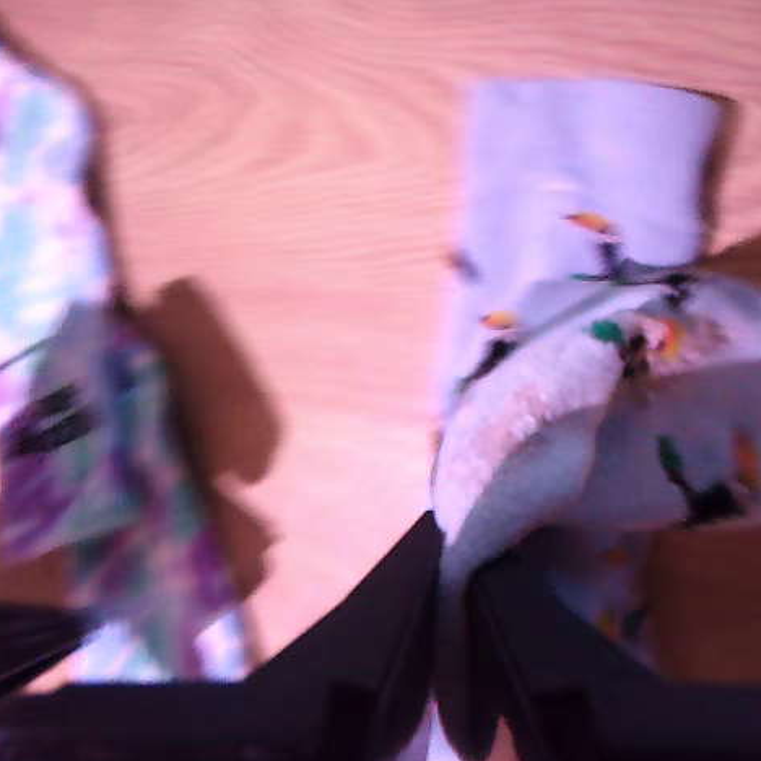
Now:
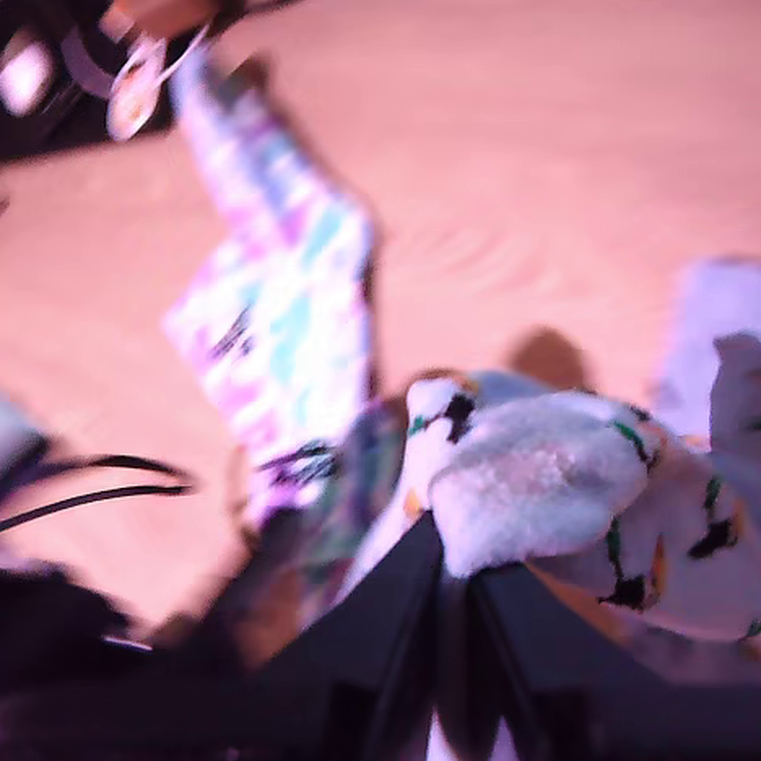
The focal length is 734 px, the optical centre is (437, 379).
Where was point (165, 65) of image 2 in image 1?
out of view
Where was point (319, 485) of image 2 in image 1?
[70, 444]
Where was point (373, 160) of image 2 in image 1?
[79, 24]
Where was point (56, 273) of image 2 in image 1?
out of view
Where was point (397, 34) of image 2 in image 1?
out of view
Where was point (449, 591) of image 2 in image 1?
on the gripper
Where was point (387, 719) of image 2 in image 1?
on the gripper
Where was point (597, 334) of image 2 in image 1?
[382, 205]
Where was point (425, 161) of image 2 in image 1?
[144, 16]
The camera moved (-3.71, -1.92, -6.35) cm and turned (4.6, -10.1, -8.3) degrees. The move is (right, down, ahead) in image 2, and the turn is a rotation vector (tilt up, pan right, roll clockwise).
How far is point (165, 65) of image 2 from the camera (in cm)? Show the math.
Same point in image 1: out of view, so can't triangulate
Depth ≈ 50.7 cm
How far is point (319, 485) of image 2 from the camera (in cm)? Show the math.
Same point in image 1: (70, 444)
Lens distortion: small
With the camera's turn undone = (70, 444) rotated by (-4.6, 10.1, 8.3) degrees = (209, 456)
Shift in x = 209 − 319 = -110 px
Pixels from centre = 209 − 437 = -228 px
Depth = (focal length × move right − pixels from centre × move ahead) / shift = (734 × (-3.71) − (-228) × (-6.35)) / (-110) = (-2723.14 − 1447.8) / (-110) = -4170.94 / (-110) = 37.9 cm
